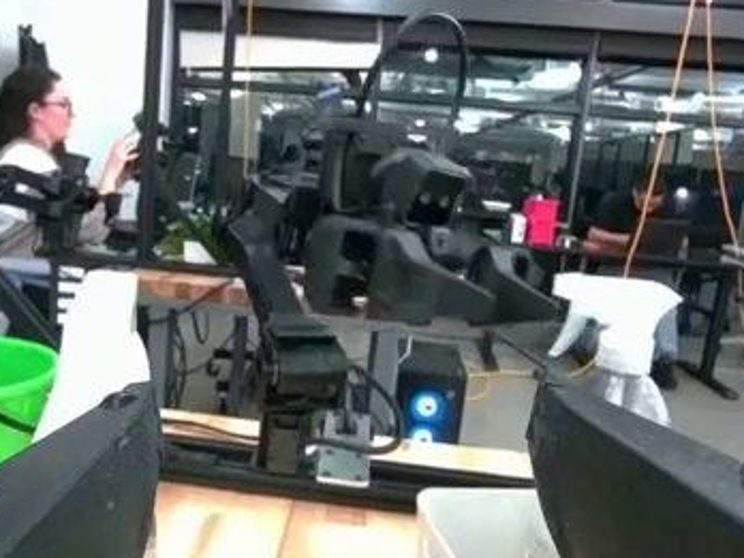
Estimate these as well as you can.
> Can you tell me the distance from the gripper's fingers to the spray bottle near x=625, y=304?
[A] 37.5 cm
[B] 17.1 cm
A
